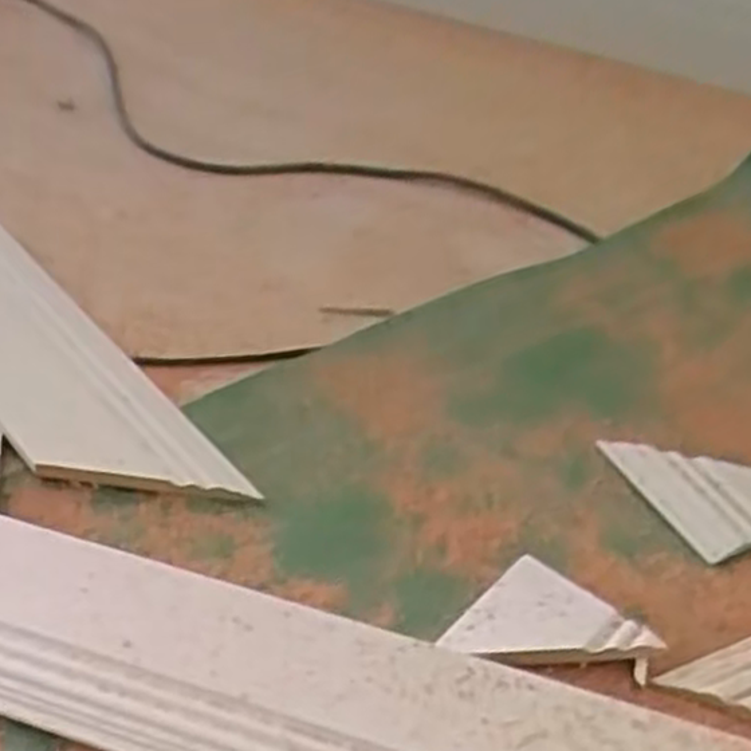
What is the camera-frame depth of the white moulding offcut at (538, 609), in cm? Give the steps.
Edges: (472, 603), (666, 645)
Real span across the line of sight ≈ 10.3 cm
Apparent span = sqrt((666 - 472)^2 + (645 - 603)^2) = 198 px
Focal length ≈ 990 px
Depth = focal length * real span / apparent span = 990 * 10.3 / 198 = 51.5 cm
